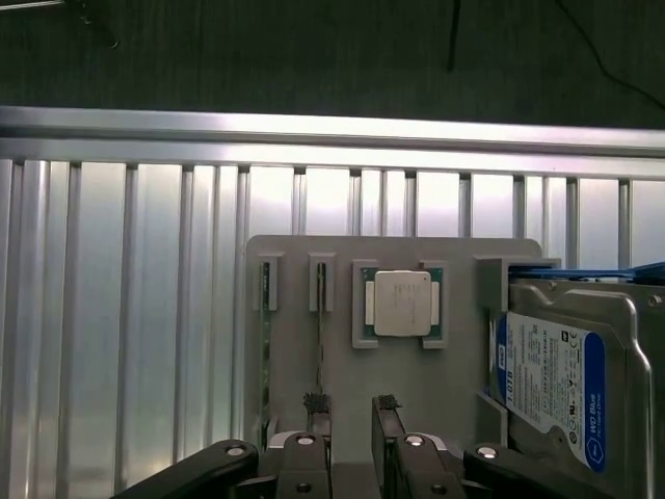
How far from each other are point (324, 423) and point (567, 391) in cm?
13.2

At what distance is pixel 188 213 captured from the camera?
29.1 centimetres

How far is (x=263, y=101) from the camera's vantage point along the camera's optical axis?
1.14 metres

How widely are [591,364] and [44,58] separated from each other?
1.43 m

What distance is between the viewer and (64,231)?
286 millimetres

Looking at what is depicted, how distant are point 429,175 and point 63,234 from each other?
0.26m

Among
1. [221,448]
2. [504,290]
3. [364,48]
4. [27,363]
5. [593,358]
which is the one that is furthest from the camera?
[364,48]

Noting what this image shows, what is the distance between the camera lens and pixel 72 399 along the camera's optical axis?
0.925 ft

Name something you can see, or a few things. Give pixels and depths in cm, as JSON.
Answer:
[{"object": "grey tray", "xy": [458, 400], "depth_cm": 28.3}, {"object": "ram", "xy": [320, 348], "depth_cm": 27.6}]

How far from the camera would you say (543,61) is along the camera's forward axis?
118.6 cm

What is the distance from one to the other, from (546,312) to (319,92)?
106.3 cm

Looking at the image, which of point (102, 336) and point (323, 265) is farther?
point (102, 336)

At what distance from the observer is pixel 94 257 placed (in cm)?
28.6

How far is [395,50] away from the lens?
116.3 centimetres

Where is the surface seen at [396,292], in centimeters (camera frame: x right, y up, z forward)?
(4.3, -2.5, 27.0)

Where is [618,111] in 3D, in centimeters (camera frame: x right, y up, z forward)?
(84.6, 42.0, 119.1)

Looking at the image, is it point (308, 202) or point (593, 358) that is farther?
point (308, 202)

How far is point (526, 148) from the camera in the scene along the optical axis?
30.2 centimetres
